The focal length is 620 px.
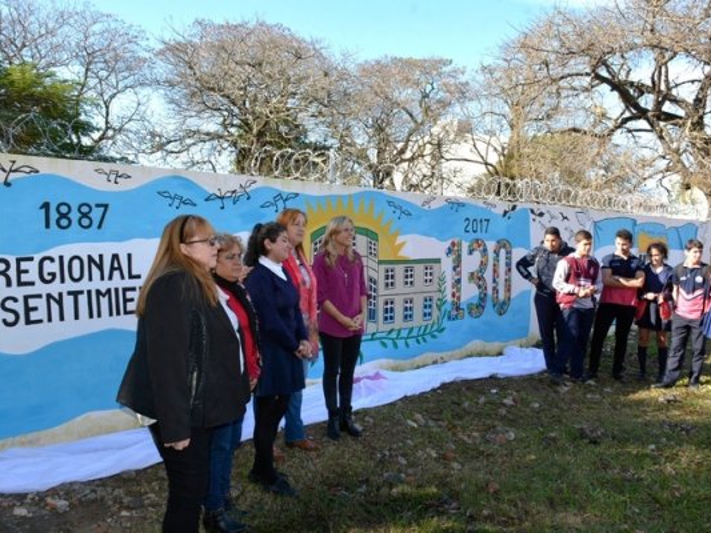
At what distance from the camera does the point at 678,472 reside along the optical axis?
15.2ft

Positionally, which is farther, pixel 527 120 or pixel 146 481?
pixel 527 120

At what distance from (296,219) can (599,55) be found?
49.7ft

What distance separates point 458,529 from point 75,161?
3634 millimetres

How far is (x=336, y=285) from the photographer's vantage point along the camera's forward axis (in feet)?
15.6

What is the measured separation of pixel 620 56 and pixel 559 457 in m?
15.2

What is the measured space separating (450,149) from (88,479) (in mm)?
27867

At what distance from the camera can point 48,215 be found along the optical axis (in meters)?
4.42

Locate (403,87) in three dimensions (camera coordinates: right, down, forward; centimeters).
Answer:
(223, -833, 2867)

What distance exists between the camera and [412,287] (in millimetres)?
7502

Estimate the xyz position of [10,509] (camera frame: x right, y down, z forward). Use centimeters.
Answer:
(-204, 144, 363)

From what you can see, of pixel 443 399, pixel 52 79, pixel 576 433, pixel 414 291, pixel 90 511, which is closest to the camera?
pixel 90 511

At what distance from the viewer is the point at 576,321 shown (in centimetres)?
707

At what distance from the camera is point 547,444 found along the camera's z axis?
5157 millimetres

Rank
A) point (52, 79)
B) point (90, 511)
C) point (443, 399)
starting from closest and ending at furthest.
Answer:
point (90, 511), point (443, 399), point (52, 79)

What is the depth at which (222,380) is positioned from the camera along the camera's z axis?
2677mm

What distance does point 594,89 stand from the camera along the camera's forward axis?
18.0 metres

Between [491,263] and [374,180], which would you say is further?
[491,263]

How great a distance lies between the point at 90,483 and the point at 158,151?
2.91m

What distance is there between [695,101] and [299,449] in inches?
676

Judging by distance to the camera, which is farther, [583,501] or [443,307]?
[443,307]

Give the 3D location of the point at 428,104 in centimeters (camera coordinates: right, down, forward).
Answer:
(347, -767, 2923)

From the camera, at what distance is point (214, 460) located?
336cm
